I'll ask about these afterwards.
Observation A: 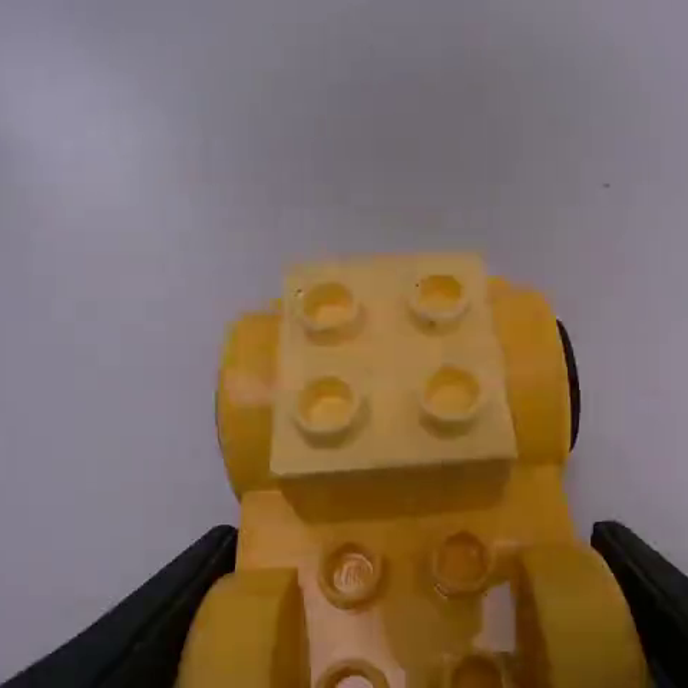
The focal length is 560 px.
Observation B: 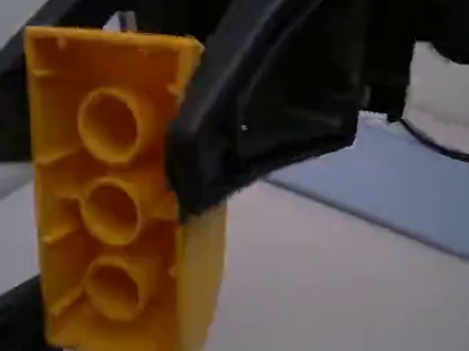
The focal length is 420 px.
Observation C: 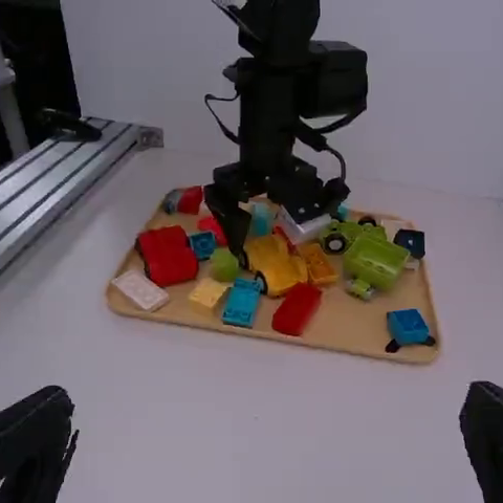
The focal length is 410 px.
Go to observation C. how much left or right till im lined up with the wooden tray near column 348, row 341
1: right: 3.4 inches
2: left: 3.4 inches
1
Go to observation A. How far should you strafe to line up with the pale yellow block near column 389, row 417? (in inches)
left: 0.2 inches
